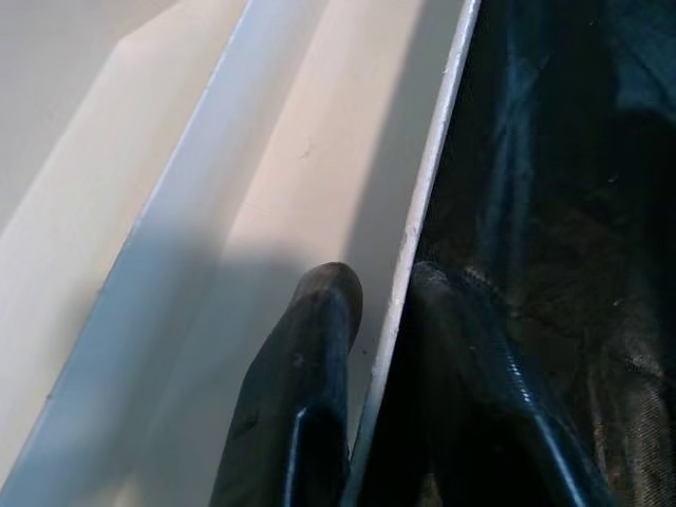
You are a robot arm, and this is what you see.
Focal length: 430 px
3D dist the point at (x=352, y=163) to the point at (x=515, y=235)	73 millimeters
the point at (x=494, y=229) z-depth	107 millimeters
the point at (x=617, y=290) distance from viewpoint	95 millimeters
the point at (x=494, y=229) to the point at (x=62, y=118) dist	268 millimeters
